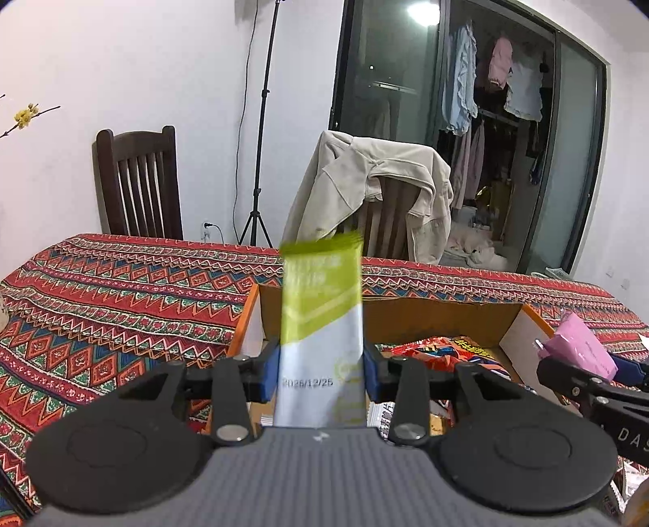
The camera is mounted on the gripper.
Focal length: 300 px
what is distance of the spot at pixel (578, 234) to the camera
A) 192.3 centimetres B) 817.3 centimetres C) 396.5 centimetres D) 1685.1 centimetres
A

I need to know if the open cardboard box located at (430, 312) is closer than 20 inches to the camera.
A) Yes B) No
A

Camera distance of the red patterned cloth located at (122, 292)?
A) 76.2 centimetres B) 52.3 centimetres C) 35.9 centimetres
C

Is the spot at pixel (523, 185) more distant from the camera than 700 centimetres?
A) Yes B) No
B

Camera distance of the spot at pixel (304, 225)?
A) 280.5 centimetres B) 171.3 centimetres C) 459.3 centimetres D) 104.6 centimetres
D

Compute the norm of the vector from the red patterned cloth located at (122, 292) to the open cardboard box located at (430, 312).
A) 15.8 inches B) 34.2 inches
A

